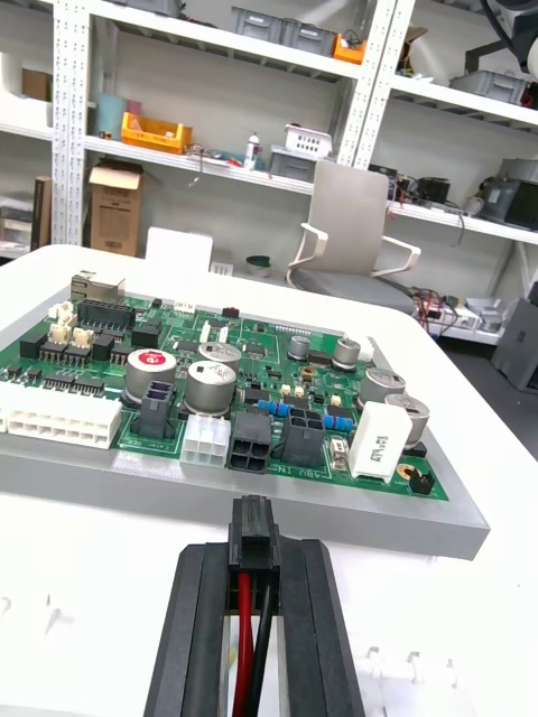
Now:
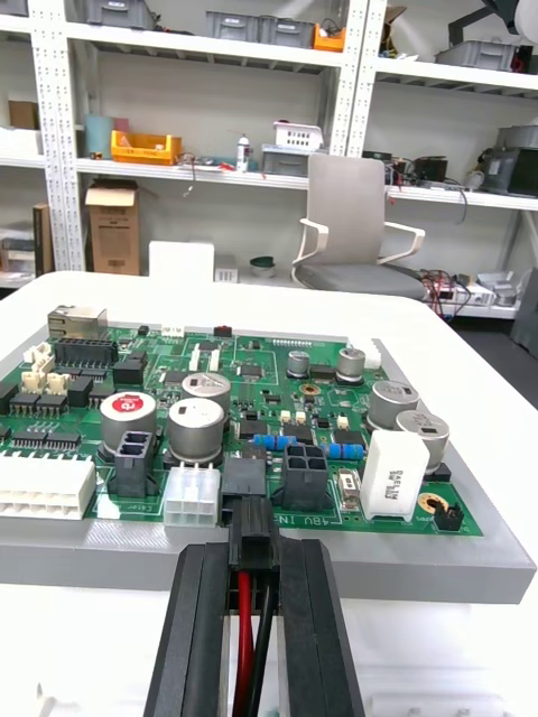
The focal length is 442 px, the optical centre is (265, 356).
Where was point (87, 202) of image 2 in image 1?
[91, 180]
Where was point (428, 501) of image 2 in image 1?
[405, 470]
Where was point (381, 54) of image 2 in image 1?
[398, 71]
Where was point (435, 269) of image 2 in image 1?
[426, 288]
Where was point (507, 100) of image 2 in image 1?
[513, 132]
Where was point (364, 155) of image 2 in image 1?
[370, 168]
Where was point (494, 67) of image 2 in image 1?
[505, 99]
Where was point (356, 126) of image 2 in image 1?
[366, 138]
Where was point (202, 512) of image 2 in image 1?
[214, 453]
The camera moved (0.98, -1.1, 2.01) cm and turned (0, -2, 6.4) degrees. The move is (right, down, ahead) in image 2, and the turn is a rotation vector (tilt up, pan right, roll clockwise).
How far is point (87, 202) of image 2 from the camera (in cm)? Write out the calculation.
In image 1: (91, 180)
Lens distortion: small
Without the rotation = (91, 180) rotated by (0, 2, -6.4) degrees = (90, 202)
Parallax in x = 90 - 87 = 3 px, too small to triangulate
Estimated depth ≈ 224.8 cm
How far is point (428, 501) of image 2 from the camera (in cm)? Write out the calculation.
In image 1: (405, 470)
Lens distortion: small
Without the rotation = (405, 470) rotated by (0, 2, -6.4) degrees = (434, 454)
Parallax in y = 454 - 501 = -47 px
Pixels from centre = 454 - 356 = 98 px
Depth = (focal length * move down - pixels from centre * move ahead) / parallax = (442 * (-1.1) - 98 * 2.01) / (-47) = (-486.2 - 196.98) / (-47) = -683.18 / (-47) = 14.5 cm
